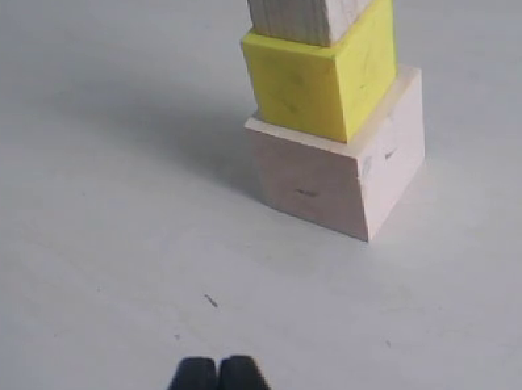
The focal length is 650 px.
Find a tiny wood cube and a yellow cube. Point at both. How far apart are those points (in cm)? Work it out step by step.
Tiny wood cube: pixel (345, 188), depth ≈ 37.9 cm
Yellow cube: pixel (312, 89), depth ≈ 34.7 cm
Gap in the image plane ≈ 5.7 cm
Depth gap = 37.9 - 34.7 = 3.2 cm
Total distance = sqrt(gap in the image plane^2 + depth gap^2) = sqrt(5.7^2 + 3.2^2) = 6.5 cm
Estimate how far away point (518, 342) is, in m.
0.350
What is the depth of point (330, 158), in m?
0.367
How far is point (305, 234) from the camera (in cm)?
43.6
